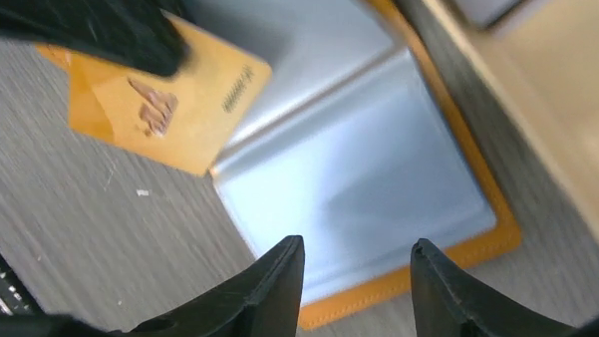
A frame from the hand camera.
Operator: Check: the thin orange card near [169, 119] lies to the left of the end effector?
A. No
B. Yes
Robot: B
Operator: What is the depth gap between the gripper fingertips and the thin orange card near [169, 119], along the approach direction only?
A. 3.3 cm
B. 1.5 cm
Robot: A
